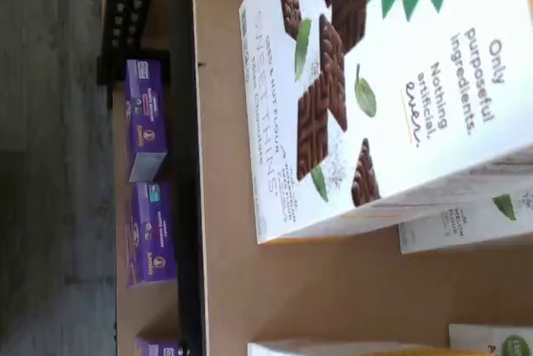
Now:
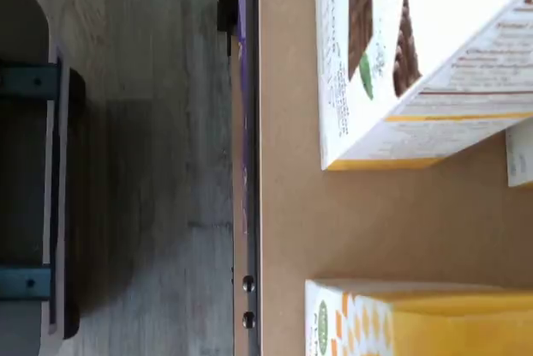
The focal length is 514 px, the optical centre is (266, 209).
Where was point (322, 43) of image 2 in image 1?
[259, 138]
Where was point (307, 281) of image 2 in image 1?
[249, 345]
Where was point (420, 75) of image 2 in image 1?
[380, 197]
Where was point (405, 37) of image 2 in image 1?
[365, 168]
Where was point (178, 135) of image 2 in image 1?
[54, 188]
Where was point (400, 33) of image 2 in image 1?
[359, 163]
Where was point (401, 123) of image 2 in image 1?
[348, 218]
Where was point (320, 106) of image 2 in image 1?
[256, 190]
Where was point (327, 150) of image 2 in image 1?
[266, 229]
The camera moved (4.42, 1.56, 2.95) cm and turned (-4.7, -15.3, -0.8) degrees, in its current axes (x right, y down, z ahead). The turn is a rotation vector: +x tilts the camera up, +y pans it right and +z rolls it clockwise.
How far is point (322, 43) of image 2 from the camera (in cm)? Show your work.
Same point in image 1: (259, 138)
Lens distortion: small
Corrected for the turn = (259, 138) rotated by (4.7, 15.3, 0.8) degrees = (402, 92)
Disparity in x = 402 - 322 = 80 px
Pixels from centre = 402 - 266 = 136 px
Depth = (focal length · move right - pixels from centre · move ahead) / disparity = (514 · 4.42 - 136 · 2.95) / 80 = (2271.88 - 401.2) / 80 = 1870.68 / 80 = 23.4 cm
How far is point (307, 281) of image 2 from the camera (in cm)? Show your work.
Same point in image 1: (249, 345)
Lens distortion: small
Corrected for the turn = (249, 345) rotated by (4.7, 15.3, 0.8) degrees = (386, 304)
Disparity in x = 386 - 307 = 79 px
Pixels from centre = 386 - 266 = 120 px
Depth = (focal length · move right - pixels from centre · move ahead) / disparity = (514 · 4.42 - 120 · 2.95) / 79 = (2271.88 - 354) / 79 = 1917.88 / 79 = 24.3 cm
